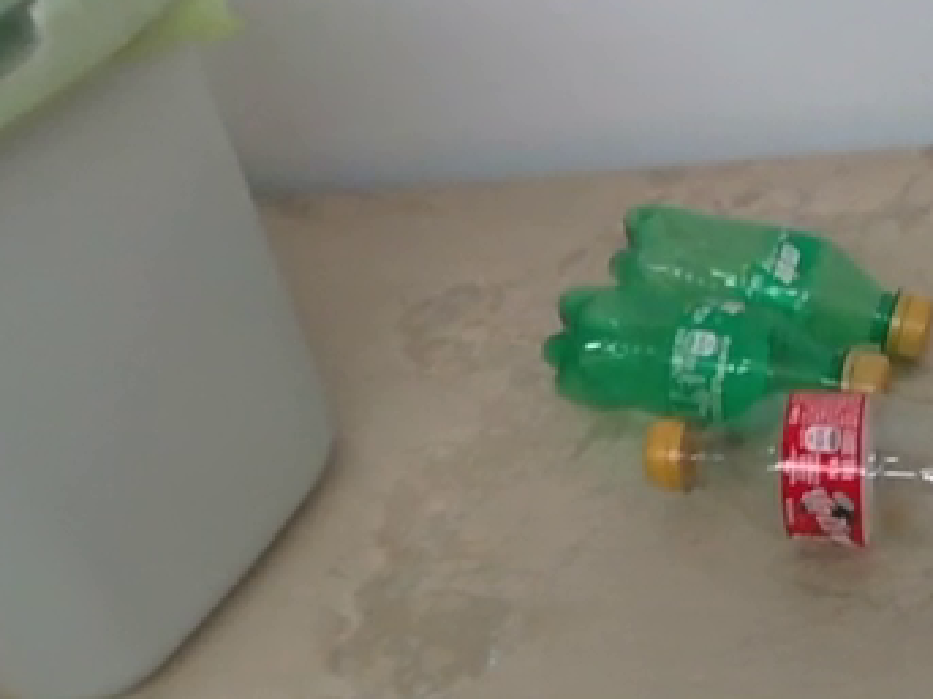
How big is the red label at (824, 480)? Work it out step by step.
Actual size ≈ 5.7 cm
Opposite edges: (824, 393), (824, 537)
Size in pixels = 537 - 393 = 144 px
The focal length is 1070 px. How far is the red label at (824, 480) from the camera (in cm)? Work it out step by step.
Distance = focal length × actual size / size in pixels = 1070 × 5.7 / 144 = 42.4 cm
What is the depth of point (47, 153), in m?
0.370
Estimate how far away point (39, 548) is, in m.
0.411
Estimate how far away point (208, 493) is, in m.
0.467
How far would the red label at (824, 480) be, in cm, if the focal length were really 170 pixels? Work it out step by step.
Distance = focal length × actual size / size in pixels = 170 × 5.7 / 144 = 6.7 cm
